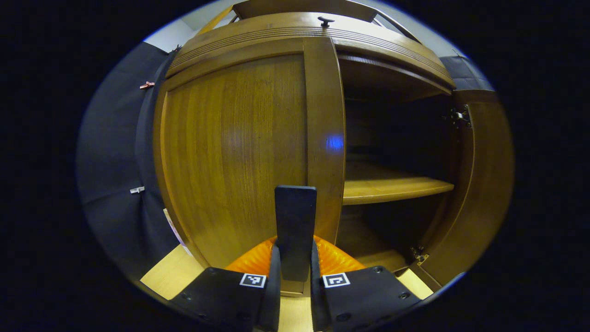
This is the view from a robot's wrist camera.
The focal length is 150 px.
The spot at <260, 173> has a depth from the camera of 14.4 centimetres.
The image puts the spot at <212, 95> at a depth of 13.0 centimetres.
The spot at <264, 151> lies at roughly 13.9 centimetres from the camera.
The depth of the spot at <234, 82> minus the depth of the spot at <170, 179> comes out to -3.6 centimetres.
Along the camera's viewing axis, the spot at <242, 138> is 13.7 centimetres out.
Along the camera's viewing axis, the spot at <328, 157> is 13.1 centimetres out.
